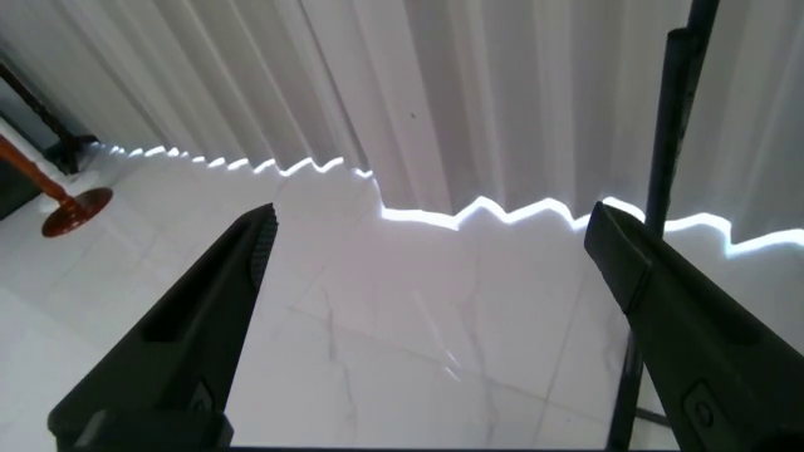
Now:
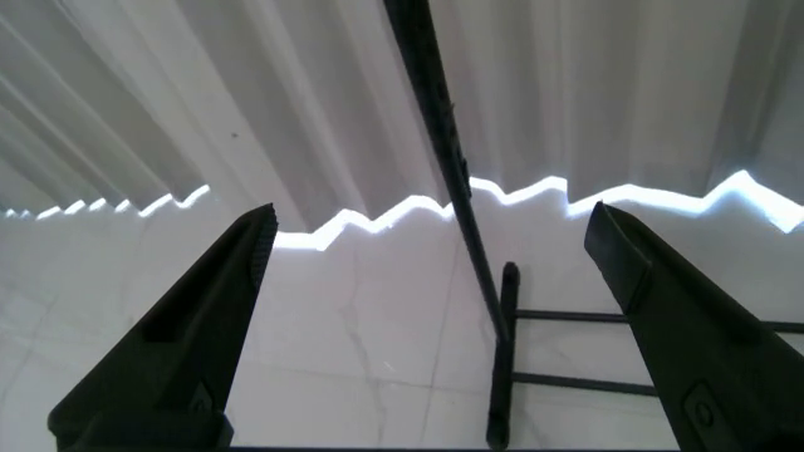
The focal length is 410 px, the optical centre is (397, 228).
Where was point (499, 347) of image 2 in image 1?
[623, 379]
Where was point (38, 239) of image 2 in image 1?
[188, 184]
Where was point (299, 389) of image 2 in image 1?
[415, 371]
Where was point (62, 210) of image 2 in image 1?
[206, 162]
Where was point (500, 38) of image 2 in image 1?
hidden
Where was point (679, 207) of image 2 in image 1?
out of view
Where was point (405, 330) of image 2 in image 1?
[524, 340]
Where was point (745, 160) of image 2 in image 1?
out of view
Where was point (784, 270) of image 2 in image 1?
out of view
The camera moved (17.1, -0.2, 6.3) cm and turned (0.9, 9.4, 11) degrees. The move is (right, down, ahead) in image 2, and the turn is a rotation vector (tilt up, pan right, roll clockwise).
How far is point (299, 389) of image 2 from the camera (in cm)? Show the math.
In image 1: (415, 371)
Lens distortion: small
Without the rotation = (415, 371) rotated by (-0.9, -9.4, -11) degrees = (376, 379)
Shift in x = 376 − 299 = 77 px
Pixels from centre = 376 − 397 = -21 px
Depth = (focal length × move right − pixels from centre × move ahead) ÷ shift = (410 × 17.1 − (-21) × 6.3) ÷ 77 = (7011 − (-132.3)) ÷ 77 = 7143.3 ÷ 77 = 92.8 cm
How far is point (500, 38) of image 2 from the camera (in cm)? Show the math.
In image 1: hidden, so can't triangulate
Estimated depth ≈ 87.3 cm
